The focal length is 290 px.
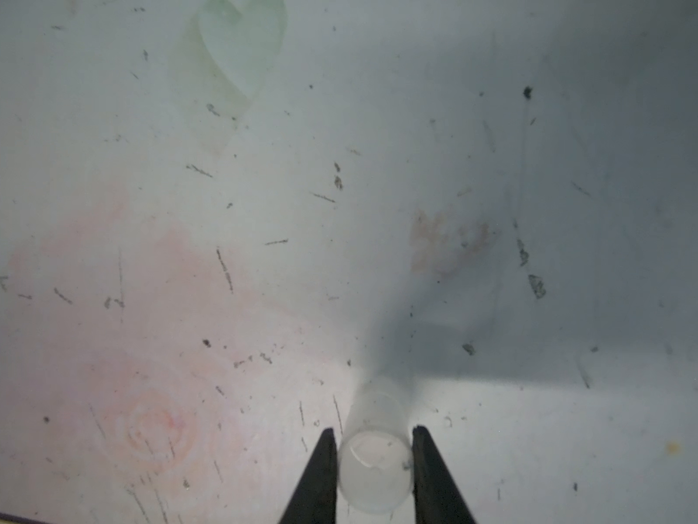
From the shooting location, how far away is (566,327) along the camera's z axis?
10.1 cm

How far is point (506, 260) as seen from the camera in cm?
10.3

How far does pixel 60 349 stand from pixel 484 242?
190mm

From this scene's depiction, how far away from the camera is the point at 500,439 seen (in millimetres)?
109

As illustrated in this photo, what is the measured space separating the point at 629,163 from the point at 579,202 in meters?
0.019

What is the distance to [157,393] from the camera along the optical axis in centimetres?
13.6

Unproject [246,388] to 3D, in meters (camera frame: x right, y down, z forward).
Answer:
(-0.043, 0.051, 0.127)

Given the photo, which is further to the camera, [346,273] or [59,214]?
[59,214]

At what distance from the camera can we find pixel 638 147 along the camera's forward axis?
0.301 feet

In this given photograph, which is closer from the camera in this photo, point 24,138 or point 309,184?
point 309,184

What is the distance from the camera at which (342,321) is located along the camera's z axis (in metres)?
0.116

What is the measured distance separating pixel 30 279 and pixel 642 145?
0.248 m

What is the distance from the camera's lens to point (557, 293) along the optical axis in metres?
0.100

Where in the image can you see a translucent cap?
(376,472)

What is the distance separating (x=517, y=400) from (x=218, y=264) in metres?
0.128

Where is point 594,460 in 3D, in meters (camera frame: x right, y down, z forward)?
(0.094, 0.071, 0.102)

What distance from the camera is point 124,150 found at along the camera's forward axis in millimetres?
128
